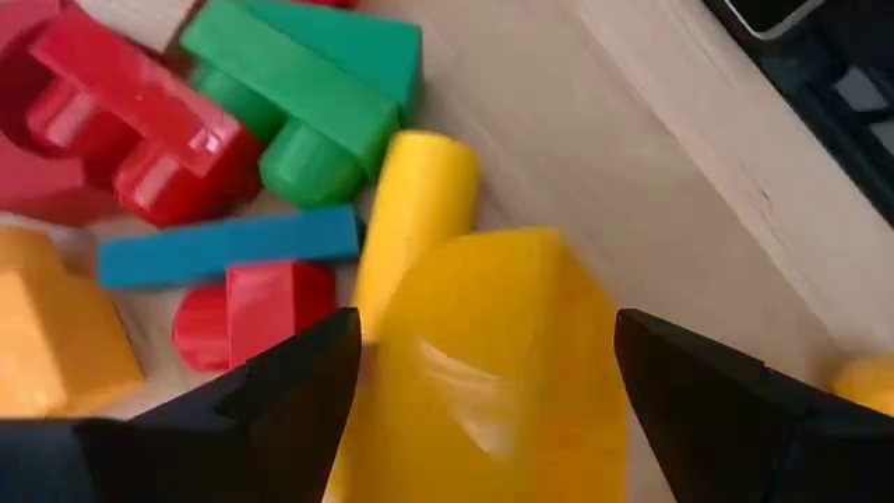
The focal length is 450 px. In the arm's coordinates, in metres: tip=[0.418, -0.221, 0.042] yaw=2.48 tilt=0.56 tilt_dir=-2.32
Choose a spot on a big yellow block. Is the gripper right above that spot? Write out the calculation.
Big yellow block: at (488, 370)
Going straight down, the gripper lands at: (492, 335)
Error right in the image: about -0.003 m
Error up in the image: about -0.007 m
Image right, in the arm's axes = (cos(yaw), sin(yaw)) = (cos(2.48), sin(2.48)) = (-0.789, 0.614)
Image up, in the arm's axes = (-sin(yaw), cos(yaw)) = (-0.614, -0.789)
Move = error right * image right + error up * image up = -0.003 * (-0.789, 0.614) + (-0.007) * (-0.614, -0.789) = (0.007, 0.004) m
Goal = tip + move = (0.418, -0.221) + (0.007, 0.004) = (0.425, -0.217) m
Distance to move = sqrt(0.007^2 + 0.004^2) = 0.008 m
Lined up (within 0.02 m)? 0.008 < 0.02, so yes
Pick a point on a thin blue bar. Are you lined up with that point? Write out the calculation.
Thin blue bar: at (229, 245)
Going straight down, the gripper lands at: (492, 335)
Error right in the image: about -0.070 m
Error up in the image: about 0.025 m
Image right, in the arm's axes = (cos(yaw), sin(yaw)) = (cos(2.48), sin(2.48)) = (-0.789, 0.614)
Image up, in the arm's axes = (-sin(yaw), cos(yaw)) = (-0.614, -0.789)
Move = error right * image right + error up * image up = -0.070 * (-0.789, 0.614) + 0.025 * (-0.614, -0.789) = (0.040, -0.063) m
Goal = tip + move = (0.418, -0.221) + (0.040, -0.063) = (0.458, -0.284) m
Distance to move = sqrt(0.040^2 + (-0.063)^2) = 0.075 m
Lined up (within 0.02 m)? 0.075 >= 0.02, so no
